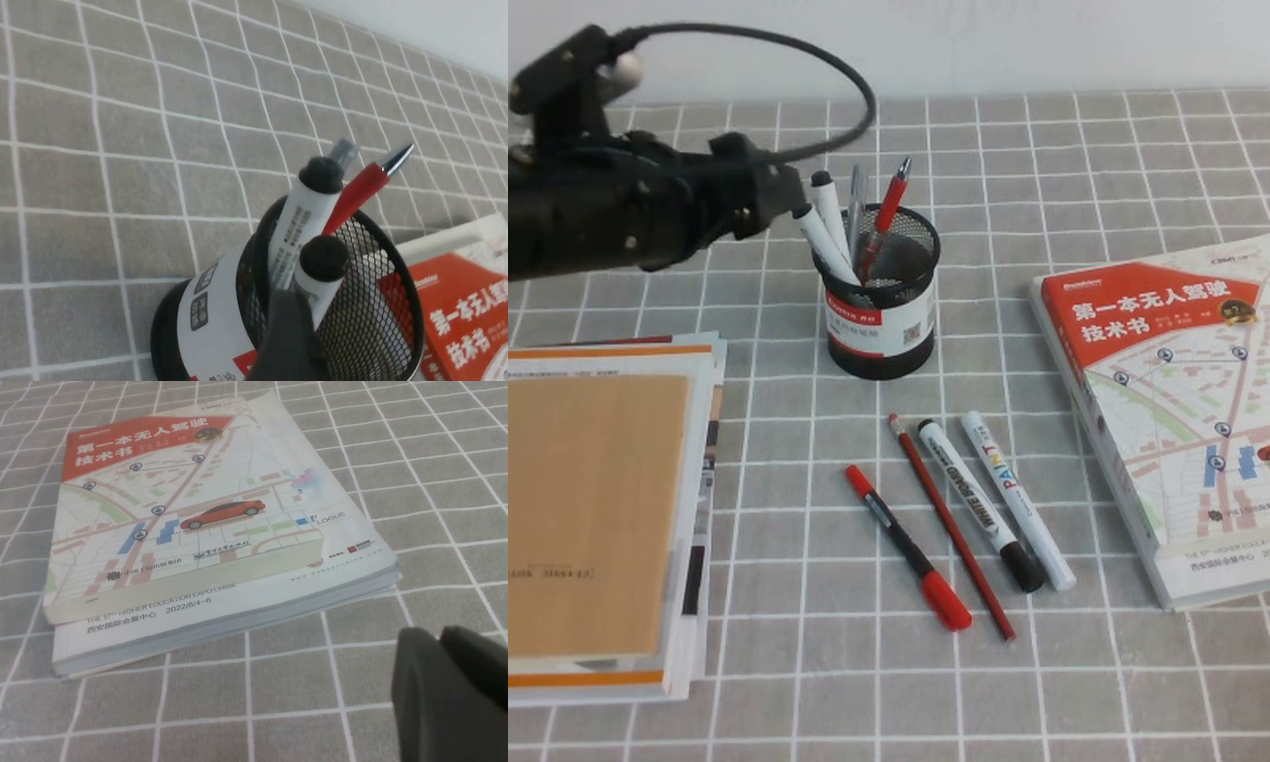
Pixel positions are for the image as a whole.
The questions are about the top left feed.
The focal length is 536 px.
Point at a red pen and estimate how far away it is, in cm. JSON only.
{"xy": [357, 193], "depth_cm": 23.4}
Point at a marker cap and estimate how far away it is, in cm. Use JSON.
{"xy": [324, 256], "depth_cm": 16.1}
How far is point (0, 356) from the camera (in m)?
0.236
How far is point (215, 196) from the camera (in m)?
0.347
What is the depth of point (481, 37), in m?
0.639
